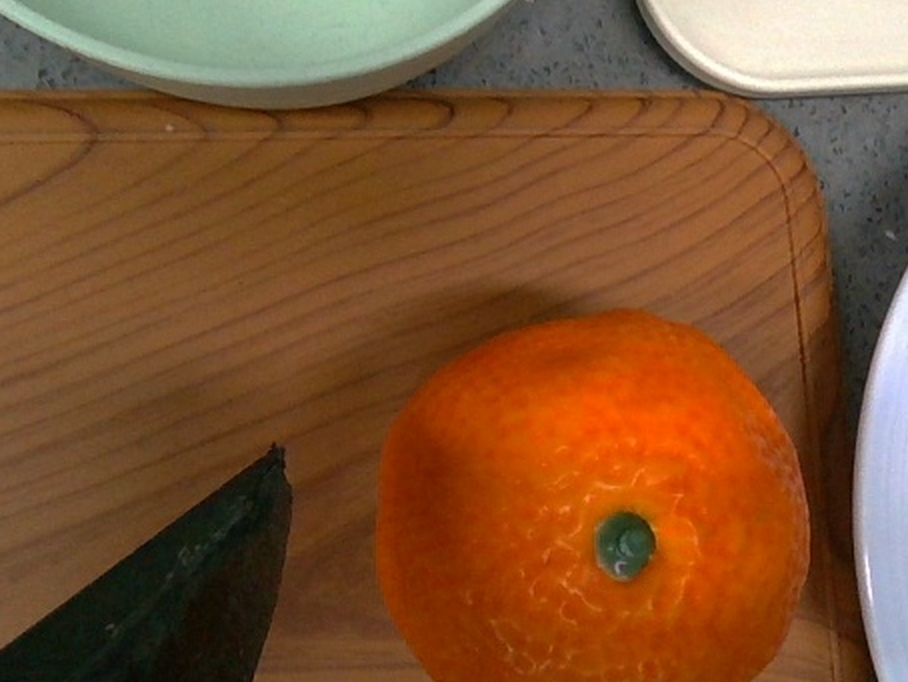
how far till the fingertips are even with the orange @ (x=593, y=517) 0.5 centimetres
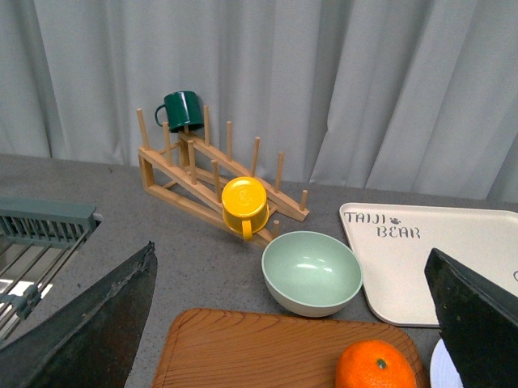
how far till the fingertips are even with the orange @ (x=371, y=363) 10.6 centimetres
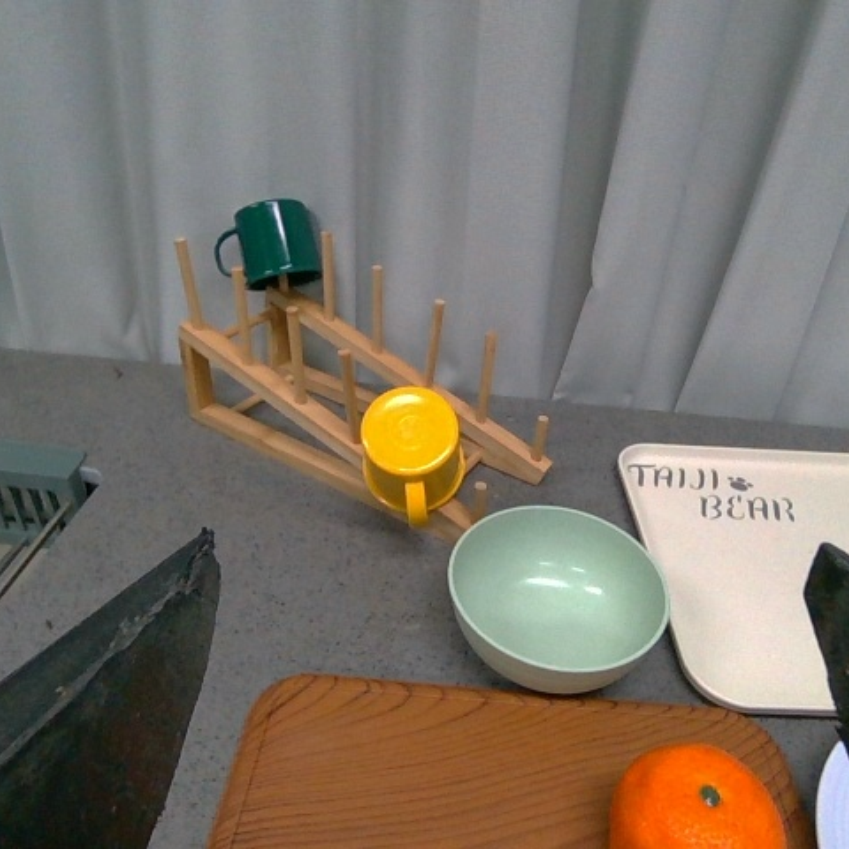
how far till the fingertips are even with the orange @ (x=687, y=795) 10.6 centimetres
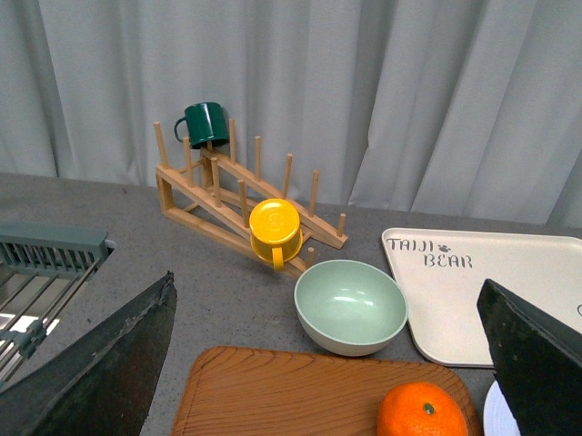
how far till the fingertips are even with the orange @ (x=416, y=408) 10.6 centimetres
